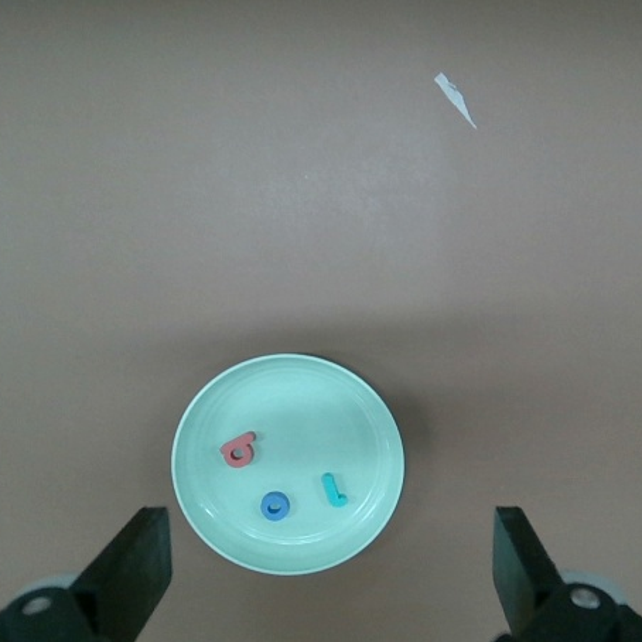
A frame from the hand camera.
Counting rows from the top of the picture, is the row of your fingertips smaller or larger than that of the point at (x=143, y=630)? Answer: smaller
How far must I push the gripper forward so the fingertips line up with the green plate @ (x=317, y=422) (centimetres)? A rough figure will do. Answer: 32
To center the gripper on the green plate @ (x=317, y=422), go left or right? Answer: left
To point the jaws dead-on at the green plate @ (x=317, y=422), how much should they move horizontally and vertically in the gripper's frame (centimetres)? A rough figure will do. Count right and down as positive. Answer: (-3, 6)
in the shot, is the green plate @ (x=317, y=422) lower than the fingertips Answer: no
